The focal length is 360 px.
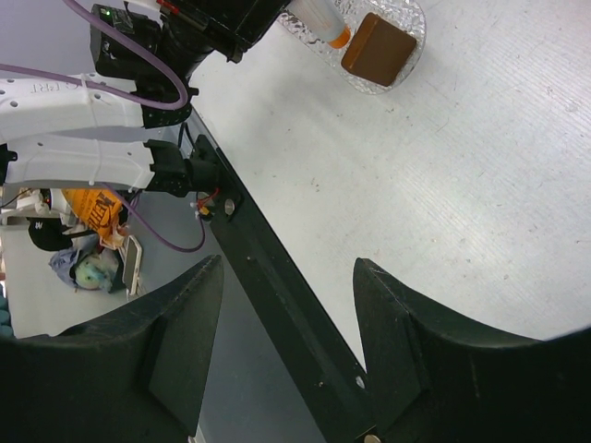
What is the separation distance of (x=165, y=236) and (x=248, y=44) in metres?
0.640

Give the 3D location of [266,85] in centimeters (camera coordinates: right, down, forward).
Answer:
(-4.6, -22.7, 61.1)

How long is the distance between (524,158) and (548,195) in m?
0.041

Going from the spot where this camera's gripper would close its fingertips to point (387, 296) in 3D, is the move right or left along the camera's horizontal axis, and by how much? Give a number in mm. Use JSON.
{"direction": "right", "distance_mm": 29}

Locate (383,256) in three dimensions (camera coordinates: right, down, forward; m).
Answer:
(0.113, 0.045, 0.455)

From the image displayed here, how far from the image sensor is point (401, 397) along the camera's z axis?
3.34 inches

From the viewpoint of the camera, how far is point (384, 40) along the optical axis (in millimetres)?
381

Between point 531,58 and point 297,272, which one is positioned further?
point 297,272

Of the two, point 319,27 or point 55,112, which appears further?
point 55,112

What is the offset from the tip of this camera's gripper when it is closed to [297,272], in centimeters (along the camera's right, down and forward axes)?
(0.9, 6.3, 42.0)

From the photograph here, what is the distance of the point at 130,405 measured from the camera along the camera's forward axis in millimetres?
66

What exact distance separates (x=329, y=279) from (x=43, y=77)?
44.1 centimetres

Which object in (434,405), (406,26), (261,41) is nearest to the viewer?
(434,405)

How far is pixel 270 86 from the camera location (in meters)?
0.603

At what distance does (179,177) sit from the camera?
0.626 meters

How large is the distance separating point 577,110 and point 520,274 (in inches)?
6.05

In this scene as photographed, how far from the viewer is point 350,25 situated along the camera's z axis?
0.477m

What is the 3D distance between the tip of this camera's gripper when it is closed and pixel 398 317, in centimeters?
6.8

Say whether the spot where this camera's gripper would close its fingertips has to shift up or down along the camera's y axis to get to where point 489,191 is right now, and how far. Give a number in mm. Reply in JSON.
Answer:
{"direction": "up", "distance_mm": 48}

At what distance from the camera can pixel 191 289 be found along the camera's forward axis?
10.5cm

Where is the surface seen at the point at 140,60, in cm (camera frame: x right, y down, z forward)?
(-17.1, -17.9, 40.3)

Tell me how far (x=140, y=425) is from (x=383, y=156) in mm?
422

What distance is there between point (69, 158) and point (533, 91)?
0.563 metres

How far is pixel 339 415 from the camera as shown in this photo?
515mm

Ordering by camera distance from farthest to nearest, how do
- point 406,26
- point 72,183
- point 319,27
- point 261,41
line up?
point 261,41
point 72,183
point 406,26
point 319,27

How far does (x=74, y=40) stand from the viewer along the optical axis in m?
0.693

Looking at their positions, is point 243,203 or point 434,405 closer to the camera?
point 434,405
